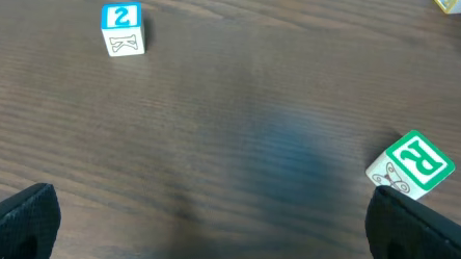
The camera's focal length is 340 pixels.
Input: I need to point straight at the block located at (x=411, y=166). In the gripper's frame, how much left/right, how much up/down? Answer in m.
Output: 0.115 m right; 0.054 m down
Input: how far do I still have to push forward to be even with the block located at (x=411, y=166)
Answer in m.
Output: 0.080 m
